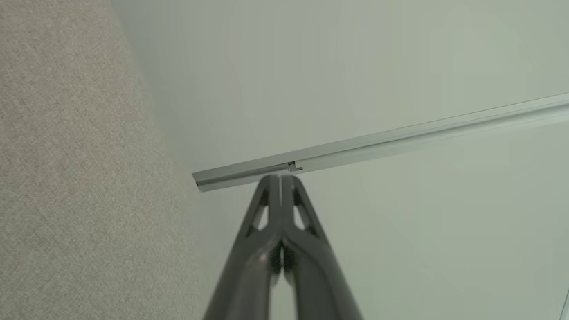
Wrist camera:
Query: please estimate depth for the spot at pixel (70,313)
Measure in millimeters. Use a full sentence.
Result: The spot at pixel (70,313) has a depth from the camera of 210 mm.
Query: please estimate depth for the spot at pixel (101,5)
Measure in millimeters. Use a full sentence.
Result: The spot at pixel (101,5) has a depth from the camera of 354 mm.
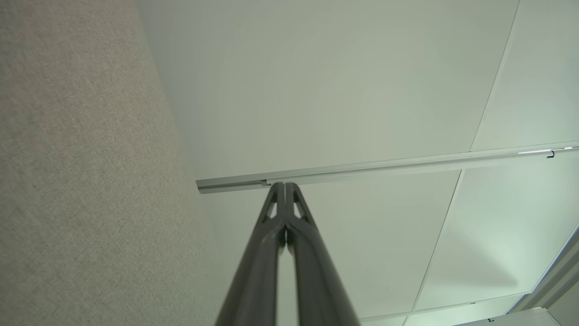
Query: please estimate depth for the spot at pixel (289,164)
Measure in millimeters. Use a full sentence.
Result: The spot at pixel (289,164) has a depth from the camera of 812 mm.
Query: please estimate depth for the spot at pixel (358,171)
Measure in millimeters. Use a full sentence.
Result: The spot at pixel (358,171) has a depth from the camera of 861 mm.
